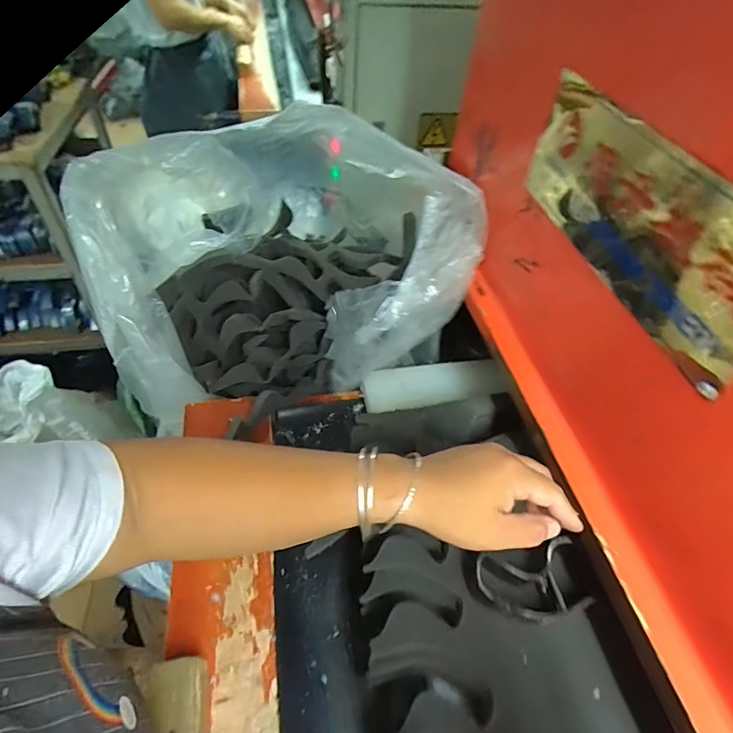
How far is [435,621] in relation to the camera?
15.36 inches

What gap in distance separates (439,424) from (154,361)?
0.340m

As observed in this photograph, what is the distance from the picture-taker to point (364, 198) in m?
0.697

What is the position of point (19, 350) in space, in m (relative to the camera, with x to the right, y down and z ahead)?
(-0.988, -0.045, 1.284)

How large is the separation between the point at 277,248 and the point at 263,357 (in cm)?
17.1

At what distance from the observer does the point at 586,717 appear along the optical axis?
0.349 metres

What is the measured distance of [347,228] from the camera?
0.780 m

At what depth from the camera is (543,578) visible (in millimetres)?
386

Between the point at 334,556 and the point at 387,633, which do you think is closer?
the point at 387,633

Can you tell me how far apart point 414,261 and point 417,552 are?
12.73 inches

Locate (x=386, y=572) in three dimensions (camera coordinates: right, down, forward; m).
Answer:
(0.018, 0.188, 0.412)

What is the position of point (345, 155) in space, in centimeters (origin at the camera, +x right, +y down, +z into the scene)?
(-3.1, -30.9, 66.2)

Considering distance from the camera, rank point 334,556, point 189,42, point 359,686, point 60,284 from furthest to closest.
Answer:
1. point 60,284
2. point 189,42
3. point 334,556
4. point 359,686

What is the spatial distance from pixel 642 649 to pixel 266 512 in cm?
28.7

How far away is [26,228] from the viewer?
105.9 centimetres

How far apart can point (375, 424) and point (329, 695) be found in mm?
264

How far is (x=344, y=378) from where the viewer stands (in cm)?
61.4

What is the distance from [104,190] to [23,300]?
0.994 metres

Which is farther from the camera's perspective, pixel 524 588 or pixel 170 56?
pixel 170 56

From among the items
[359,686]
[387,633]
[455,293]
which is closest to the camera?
[387,633]

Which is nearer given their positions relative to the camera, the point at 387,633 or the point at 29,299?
the point at 387,633

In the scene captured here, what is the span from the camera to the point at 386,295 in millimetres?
521

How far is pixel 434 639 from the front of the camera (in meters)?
0.380
